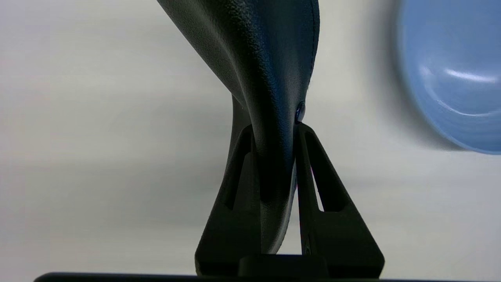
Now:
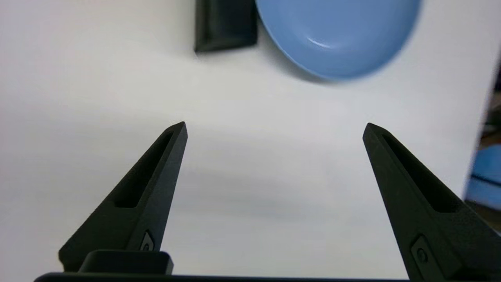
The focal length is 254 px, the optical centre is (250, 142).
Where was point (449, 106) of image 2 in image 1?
out of view
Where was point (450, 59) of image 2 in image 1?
out of view
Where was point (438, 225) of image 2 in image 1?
on the gripper
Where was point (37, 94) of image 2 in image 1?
[165, 220]
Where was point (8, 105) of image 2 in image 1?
[140, 238]
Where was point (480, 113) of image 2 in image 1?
out of view
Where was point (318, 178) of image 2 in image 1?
[481, 244]
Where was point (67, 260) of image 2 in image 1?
on the gripper
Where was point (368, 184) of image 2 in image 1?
out of view
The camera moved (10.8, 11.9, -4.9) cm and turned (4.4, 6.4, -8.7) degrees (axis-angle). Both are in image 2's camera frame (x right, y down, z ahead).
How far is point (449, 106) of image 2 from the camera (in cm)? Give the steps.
In image 1: out of view, so can't triangulate
Estimated depth ≈ 39.0 cm
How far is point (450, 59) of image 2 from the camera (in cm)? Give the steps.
In image 1: out of view, so can't triangulate
Estimated depth ≈ 38.8 cm
